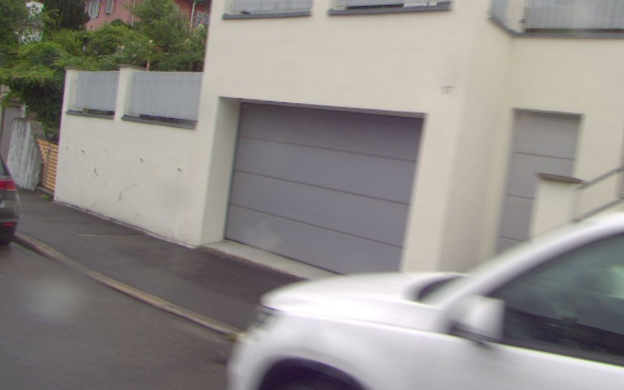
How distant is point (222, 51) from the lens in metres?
9.48

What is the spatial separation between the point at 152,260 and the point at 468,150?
461cm

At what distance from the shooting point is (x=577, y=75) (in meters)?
6.67

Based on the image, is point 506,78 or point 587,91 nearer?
point 587,91

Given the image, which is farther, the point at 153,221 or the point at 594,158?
the point at 153,221

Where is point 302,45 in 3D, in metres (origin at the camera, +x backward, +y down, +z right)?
(-8.27, -2.06, -0.11)

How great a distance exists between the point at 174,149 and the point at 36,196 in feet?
20.8

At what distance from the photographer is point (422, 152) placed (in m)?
6.84

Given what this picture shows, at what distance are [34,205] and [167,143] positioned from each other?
4.21 m

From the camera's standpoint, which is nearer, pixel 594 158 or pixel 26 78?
pixel 594 158

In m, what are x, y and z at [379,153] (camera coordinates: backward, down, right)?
(-7.74, -0.54, 0.93)

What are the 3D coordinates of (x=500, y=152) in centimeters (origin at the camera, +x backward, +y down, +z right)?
(-729, -54, 250)

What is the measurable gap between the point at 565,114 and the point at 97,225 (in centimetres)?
831

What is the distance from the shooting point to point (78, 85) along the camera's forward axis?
13.9m

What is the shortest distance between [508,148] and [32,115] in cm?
1575

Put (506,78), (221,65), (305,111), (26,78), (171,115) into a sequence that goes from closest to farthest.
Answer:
1. (506,78)
2. (305,111)
3. (221,65)
4. (171,115)
5. (26,78)

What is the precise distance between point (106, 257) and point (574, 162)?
637cm

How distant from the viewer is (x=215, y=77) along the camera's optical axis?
958 centimetres

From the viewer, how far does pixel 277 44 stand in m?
8.63

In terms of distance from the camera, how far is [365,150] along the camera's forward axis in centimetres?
793

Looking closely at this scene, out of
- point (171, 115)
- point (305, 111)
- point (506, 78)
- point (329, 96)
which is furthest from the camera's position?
point (171, 115)

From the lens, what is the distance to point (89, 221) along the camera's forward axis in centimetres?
1137

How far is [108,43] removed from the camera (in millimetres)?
29398
